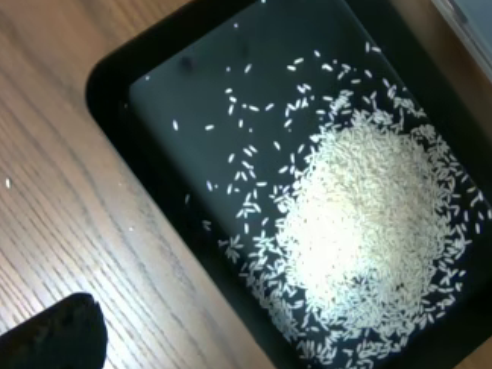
how far forward along the tool axis is the black tray at (231, 31) relative to the finger tips
Round it. 26 cm
Tell me whether the black tray at (231, 31) is left or right of the end effector. left
